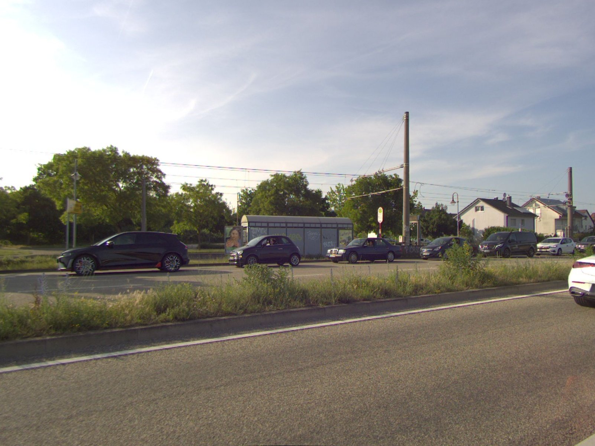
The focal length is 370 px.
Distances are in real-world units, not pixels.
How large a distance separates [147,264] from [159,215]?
2433 centimetres

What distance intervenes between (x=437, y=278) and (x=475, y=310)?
2.15m

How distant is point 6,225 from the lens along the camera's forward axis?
172 feet

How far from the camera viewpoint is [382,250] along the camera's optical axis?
21310 millimetres

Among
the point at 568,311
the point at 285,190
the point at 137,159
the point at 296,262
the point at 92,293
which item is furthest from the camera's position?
the point at 285,190

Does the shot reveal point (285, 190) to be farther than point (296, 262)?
Yes

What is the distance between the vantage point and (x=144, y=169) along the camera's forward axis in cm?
3485

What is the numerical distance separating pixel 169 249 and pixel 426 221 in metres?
52.8

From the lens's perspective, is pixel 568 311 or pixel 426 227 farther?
pixel 426 227

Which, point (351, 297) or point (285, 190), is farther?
point (285, 190)

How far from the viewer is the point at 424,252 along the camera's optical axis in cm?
2364

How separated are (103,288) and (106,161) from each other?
27.8 metres

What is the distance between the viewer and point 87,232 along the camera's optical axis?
2276 inches

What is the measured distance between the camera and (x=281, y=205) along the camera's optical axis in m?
38.7

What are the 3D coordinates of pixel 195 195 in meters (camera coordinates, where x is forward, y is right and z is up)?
(38.97, -10.93, 2.82)

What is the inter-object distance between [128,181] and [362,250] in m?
24.1

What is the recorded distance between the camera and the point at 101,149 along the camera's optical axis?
34.0 meters

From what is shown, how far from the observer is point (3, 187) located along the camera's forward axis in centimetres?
3614

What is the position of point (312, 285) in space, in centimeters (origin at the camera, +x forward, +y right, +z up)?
(697, 29, -116)

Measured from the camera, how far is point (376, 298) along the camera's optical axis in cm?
699

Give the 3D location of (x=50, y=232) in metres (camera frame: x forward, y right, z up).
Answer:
(60.31, -41.37, -1.47)

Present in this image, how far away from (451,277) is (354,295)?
3.33 m

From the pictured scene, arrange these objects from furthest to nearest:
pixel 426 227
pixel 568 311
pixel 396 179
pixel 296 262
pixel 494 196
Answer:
1. pixel 494 196
2. pixel 426 227
3. pixel 396 179
4. pixel 296 262
5. pixel 568 311
